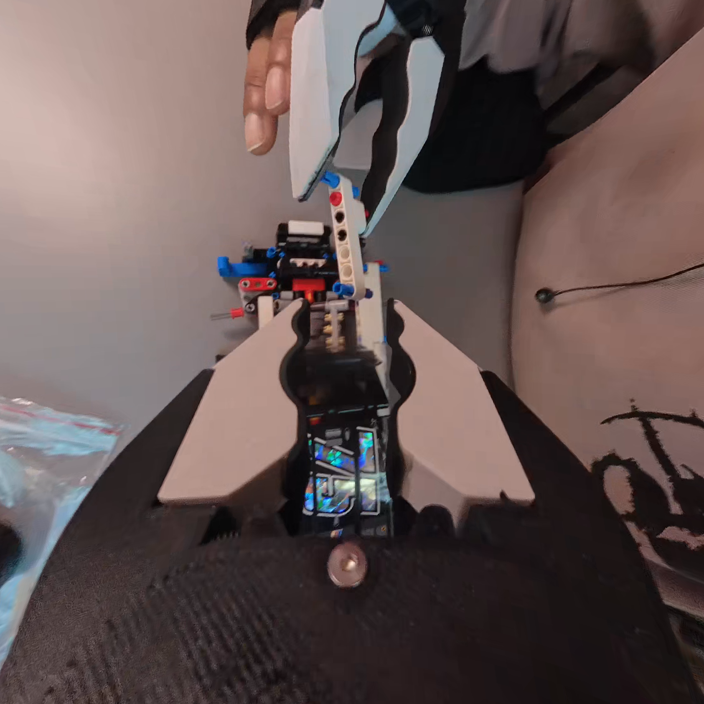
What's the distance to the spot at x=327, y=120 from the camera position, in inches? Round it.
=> 5
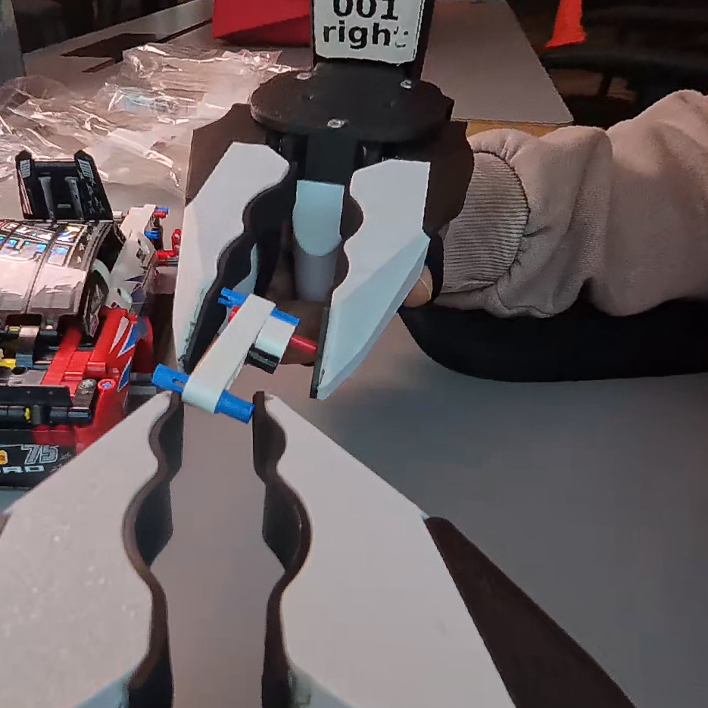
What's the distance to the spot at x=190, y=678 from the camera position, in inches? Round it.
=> 7
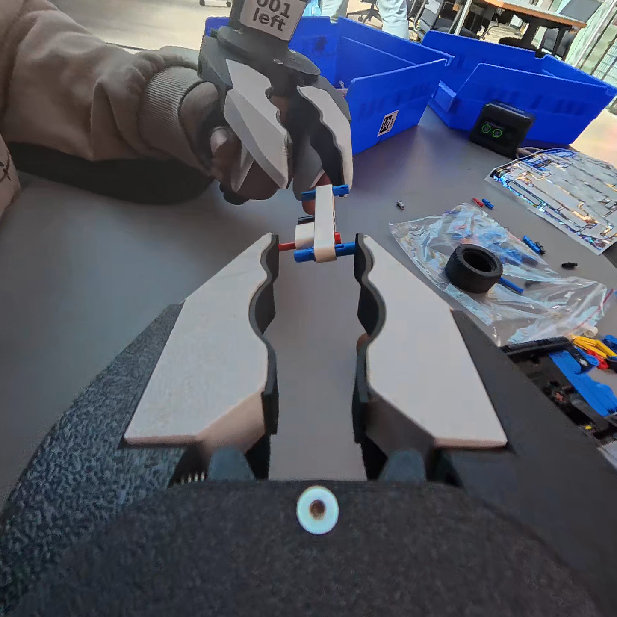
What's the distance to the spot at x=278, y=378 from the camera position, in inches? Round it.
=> 9
